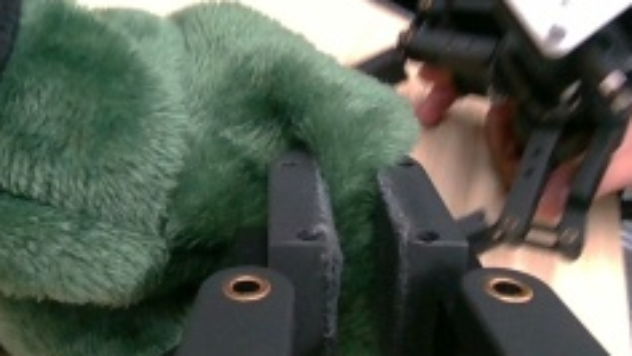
Which of the surface at <558, 234> and the surface at <378, 62> is at the front, depth-wise?
Answer:
the surface at <558, 234>
Which of the surface at <309, 293> and the surface at <547, 60> is at the front, depth-wise?
Answer:
the surface at <309, 293>
Which of the surface at <49, 151> and the surface at <435, 76> is at the front, depth-wise?
Answer:
the surface at <49, 151>
How far from the camera would you say the surface at <346, 210> is?
Answer:
4.0 inches
From the surface at <378, 62>, how far is the surface at <435, 76>?
Answer:
1.3 inches
dist the surface at <558, 234> to the surface at <49, 151>?
Answer:
8.0 inches
